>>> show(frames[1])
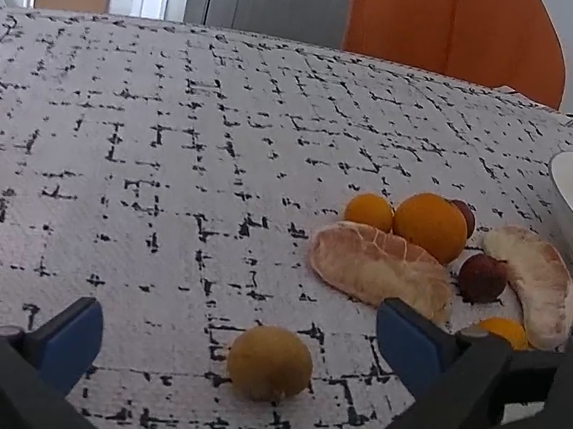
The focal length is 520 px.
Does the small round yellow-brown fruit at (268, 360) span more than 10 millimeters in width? yes
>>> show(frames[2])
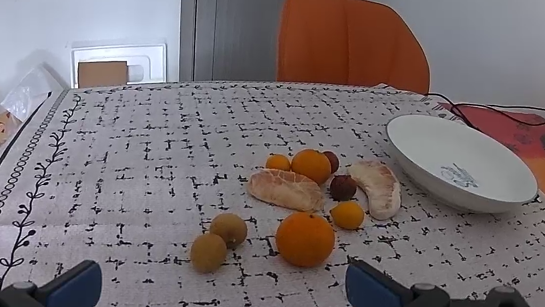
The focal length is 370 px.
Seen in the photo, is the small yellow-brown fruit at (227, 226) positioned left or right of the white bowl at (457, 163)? left
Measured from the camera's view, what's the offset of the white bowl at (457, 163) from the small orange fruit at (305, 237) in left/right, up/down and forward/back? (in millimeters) 246 to the right; 60 up; 159 forward
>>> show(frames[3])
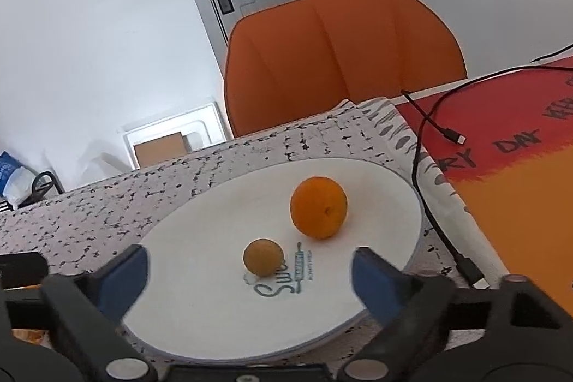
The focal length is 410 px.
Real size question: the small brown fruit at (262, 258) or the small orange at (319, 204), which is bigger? small orange
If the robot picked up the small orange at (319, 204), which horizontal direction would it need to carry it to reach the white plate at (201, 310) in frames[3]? left
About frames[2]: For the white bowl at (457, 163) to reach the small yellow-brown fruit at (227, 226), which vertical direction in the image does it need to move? down
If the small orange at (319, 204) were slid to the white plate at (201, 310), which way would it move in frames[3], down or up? down
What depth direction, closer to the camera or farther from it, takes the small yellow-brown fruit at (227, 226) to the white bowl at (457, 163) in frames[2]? farther
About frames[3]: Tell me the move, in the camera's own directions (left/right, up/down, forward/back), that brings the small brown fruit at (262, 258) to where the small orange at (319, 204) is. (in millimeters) 41 to the right; 34 up; 18 forward
